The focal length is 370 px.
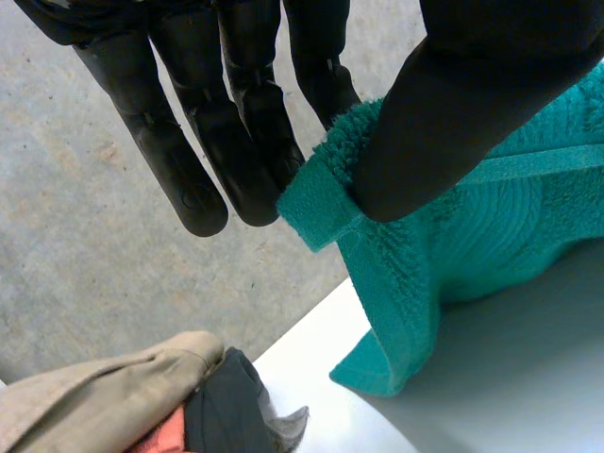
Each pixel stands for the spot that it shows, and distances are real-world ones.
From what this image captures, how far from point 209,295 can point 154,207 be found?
0.17 m

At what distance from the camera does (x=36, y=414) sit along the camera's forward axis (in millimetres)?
211

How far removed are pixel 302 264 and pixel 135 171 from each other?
12.29 inches

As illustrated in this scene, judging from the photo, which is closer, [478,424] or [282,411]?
[478,424]

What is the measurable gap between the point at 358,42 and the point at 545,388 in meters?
0.64

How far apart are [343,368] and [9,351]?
499 mm

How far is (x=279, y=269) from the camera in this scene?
2.091 feet

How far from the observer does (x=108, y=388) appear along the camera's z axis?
24.7cm

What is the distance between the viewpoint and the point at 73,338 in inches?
22.01

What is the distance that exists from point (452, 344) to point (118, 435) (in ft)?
0.85

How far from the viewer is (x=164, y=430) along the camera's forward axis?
0.827 ft

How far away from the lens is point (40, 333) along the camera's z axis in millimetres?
549

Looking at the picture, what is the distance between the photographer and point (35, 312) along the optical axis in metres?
0.55

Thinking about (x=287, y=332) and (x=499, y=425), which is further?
(x=287, y=332)

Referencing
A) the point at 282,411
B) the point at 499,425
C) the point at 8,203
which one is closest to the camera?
the point at 499,425

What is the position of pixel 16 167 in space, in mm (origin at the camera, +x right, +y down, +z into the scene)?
(-425, -93, 545)

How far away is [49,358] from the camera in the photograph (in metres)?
0.55

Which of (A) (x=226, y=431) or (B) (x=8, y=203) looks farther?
(B) (x=8, y=203)

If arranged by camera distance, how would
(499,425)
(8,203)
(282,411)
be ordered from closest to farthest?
(499,425) < (282,411) < (8,203)

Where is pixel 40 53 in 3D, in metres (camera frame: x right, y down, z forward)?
(-0.397, -0.267, 0.555)

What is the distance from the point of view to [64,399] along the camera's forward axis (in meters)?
0.22

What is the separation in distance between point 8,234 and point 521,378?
2.157ft

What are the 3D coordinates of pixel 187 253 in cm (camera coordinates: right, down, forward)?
(-18.8, 3.8, 60.1)
